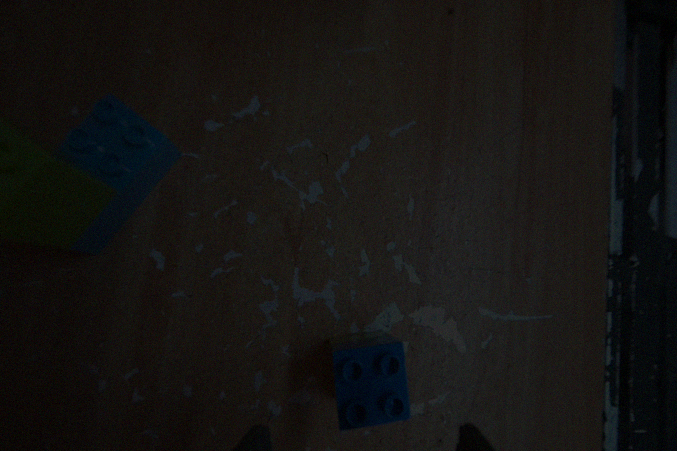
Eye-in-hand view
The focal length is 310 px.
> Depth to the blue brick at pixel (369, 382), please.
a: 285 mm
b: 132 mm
b
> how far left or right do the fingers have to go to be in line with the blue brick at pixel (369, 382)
Right 3 mm.
